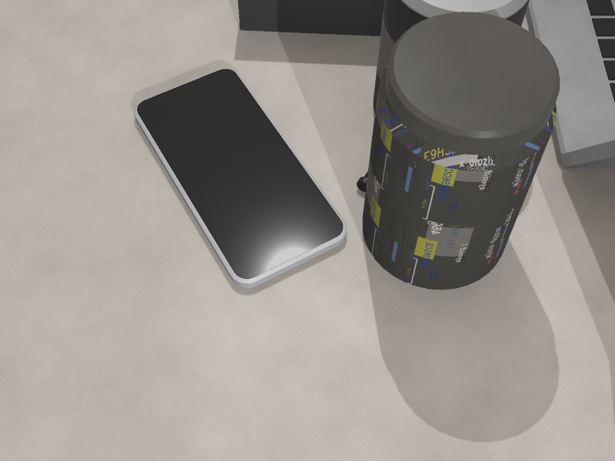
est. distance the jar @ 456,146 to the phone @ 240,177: 6.5 inches.
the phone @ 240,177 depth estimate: 18.5 inches.
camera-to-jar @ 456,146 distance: 13.4 inches.
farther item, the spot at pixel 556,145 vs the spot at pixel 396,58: The spot at pixel 556,145.
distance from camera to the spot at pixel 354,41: 21.3 inches.
